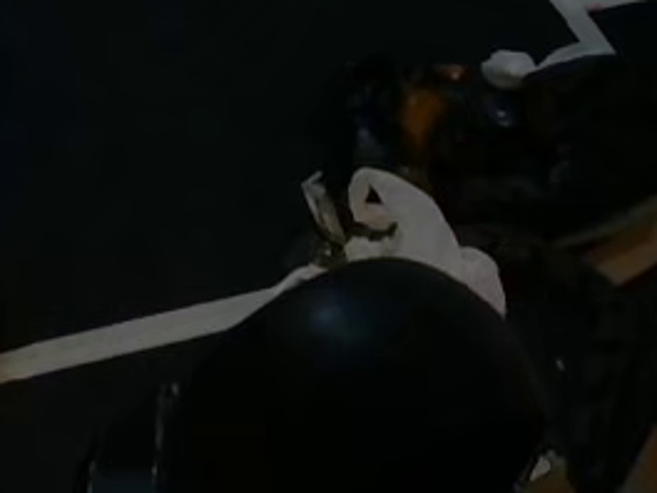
**Question:** Could you estimate how far the surface at [304, 123] is from the camera?
**Answer:** 108.1 centimetres

**Question:** Which is more close to camera, the surface at [282, 190] or the surface at [521, 382]?
**Answer:** the surface at [521, 382]

**Question:** Depth to the surface at [48, 394], please.
**Answer:** 86.5 centimetres

**Question:** Do you think the surface at [337, 317] or the surface at [85, 399] is closer to the camera?
**Answer:** the surface at [337, 317]

**Question:** Could you estimate how far the surface at [491, 322] is from the camera?
**Answer:** 8.3 centimetres

